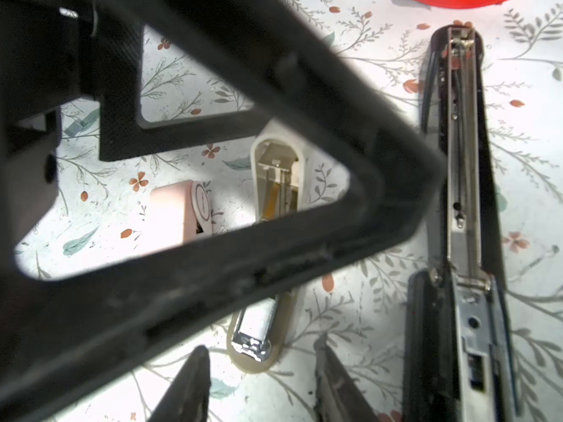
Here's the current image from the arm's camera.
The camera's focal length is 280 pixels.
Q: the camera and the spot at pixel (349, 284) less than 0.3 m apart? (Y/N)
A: Y.
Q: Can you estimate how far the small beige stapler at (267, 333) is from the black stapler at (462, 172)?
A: 0.114 m or so.
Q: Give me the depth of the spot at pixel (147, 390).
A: 0.143 m, roughly.
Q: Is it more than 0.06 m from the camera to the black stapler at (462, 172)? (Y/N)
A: Y.
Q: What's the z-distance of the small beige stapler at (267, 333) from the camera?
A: Maybe 0.132 m.
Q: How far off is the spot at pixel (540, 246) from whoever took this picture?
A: Roughly 0.147 m from the viewpoint.
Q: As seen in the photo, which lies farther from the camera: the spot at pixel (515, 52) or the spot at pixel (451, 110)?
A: The spot at pixel (515, 52) is further.
